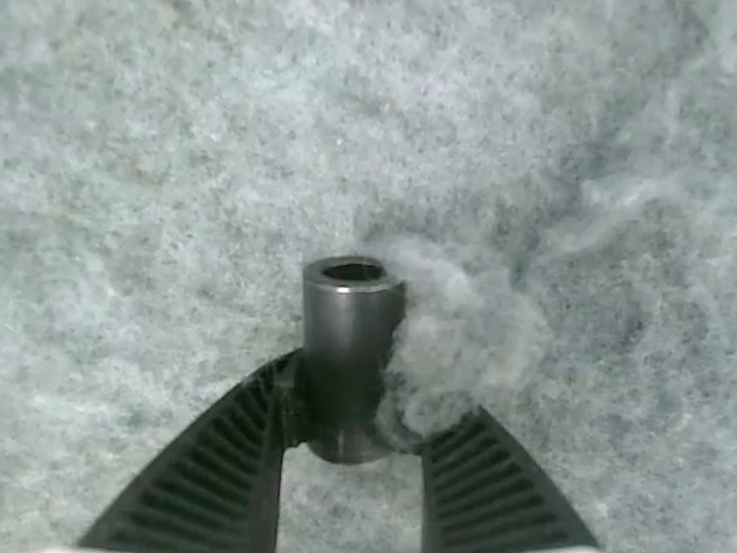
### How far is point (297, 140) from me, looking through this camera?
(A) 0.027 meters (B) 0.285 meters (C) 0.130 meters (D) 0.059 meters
C

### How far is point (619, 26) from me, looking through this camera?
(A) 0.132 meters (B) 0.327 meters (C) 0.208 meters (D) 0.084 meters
A

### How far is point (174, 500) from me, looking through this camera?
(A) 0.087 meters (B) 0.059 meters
A

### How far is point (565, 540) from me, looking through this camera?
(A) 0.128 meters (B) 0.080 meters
B

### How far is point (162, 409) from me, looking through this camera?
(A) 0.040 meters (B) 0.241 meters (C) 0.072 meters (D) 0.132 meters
D

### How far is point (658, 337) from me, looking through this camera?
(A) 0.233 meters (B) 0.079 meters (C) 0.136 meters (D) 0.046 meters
C

